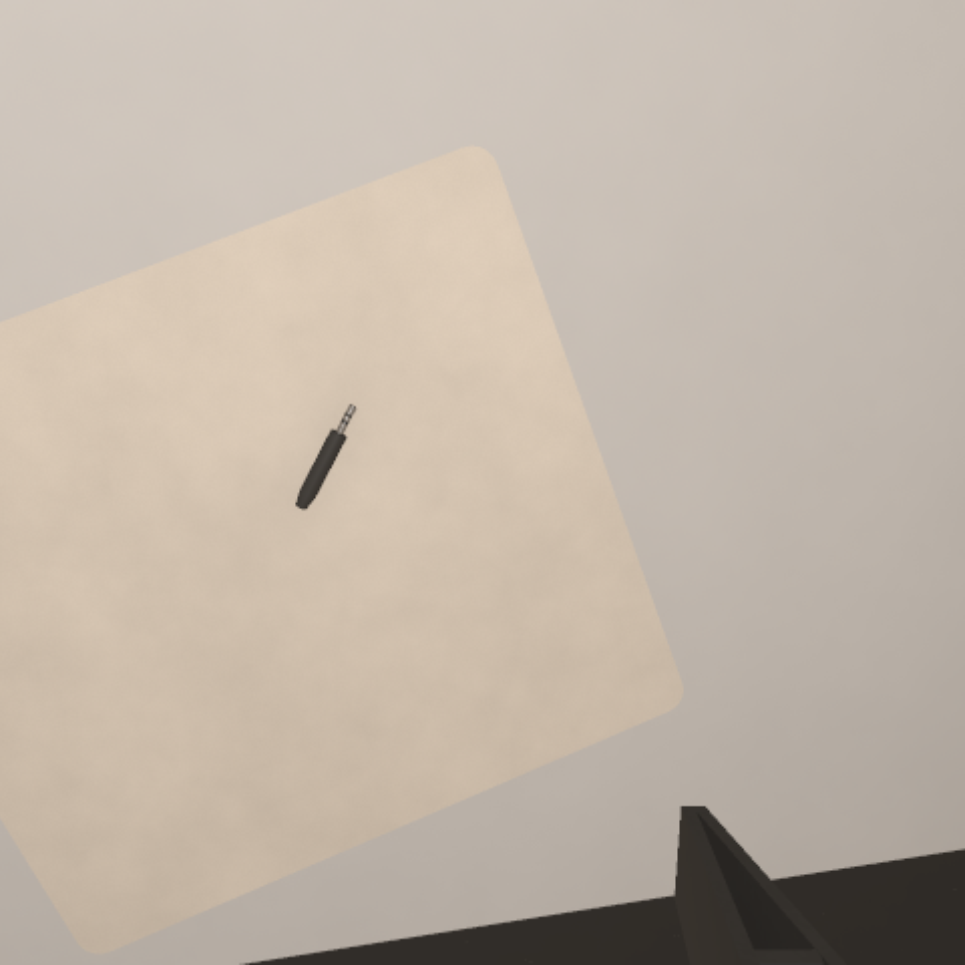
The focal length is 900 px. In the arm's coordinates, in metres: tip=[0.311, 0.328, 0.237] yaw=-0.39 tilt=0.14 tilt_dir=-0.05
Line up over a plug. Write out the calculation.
Plug: pixel (324, 461)
Going straight down, the gripper lands at: (349, 449)
Offset right in the picture ≈ -0.011 m
Offset up in the picture ≈ -0.003 m
Picture right, in the arm's axes = (cos(yaw), sin(yaw)) = (cos(-0.39), sin(-0.39)) = (0.925, -0.380)
Picture up, in the arm's axes = (-sin(yaw), cos(yaw)) = (0.380, 0.925)
Move = offset right * picture right + offset up * picture up = -0.011 * (0.925, -0.380) + (-0.003) * (0.380, 0.925) = (-0.011, 0.001) m
Target = tip + move = (0.311, 0.328) + (-0.011, 0.001) = (0.300, 0.329) m
Length of the move = sqrt((-0.011)^2 + 0.001^2) = 0.011 m
Lined up already (within 0.02 m)? 0.011 < 0.02, so yes
